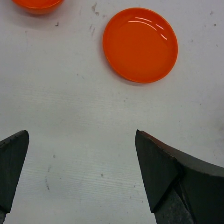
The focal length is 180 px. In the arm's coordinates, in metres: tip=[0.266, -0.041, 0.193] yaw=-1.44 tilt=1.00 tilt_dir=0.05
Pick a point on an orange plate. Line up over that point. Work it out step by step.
Orange plate: at (140, 44)
Spot straight below the gripper: (71, 142)
Offset right in the picture ≈ 0.131 m
Offset up in the picture ≈ 0.193 m
Picture right, in the arm's axes = (cos(yaw), sin(yaw)) = (cos(-1.44), sin(-1.44)) = (0.130, -0.991)
Picture up, in the arm's axes = (-sin(yaw), cos(yaw)) = (0.991, 0.130)
Move = offset right × picture right + offset up × picture up = 0.131 × (0.130, -0.991) + 0.193 × (0.991, 0.130) = (0.208, -0.105) m
New position = tip + move = (0.266, -0.041) + (0.208, -0.105) = (0.474, -0.146) m
Length of the move = √(0.208² + (-0.105)²) = 0.233 m
Lined up to begin with (within 0.02 m)? 0.233 ≥ 0.02, so no
